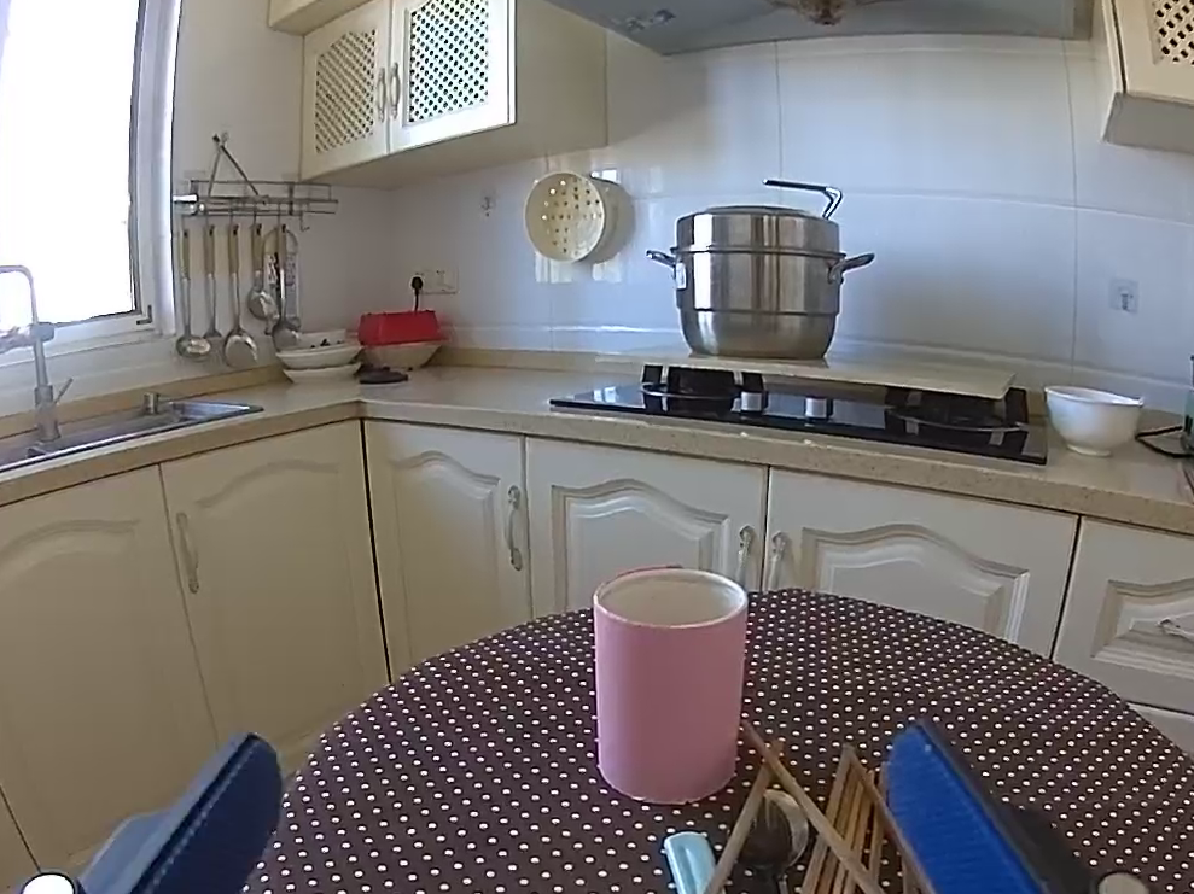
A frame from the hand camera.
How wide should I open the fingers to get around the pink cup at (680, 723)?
7.7cm
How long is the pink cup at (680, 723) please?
13.3cm
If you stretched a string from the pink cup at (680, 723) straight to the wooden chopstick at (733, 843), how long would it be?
7.0cm
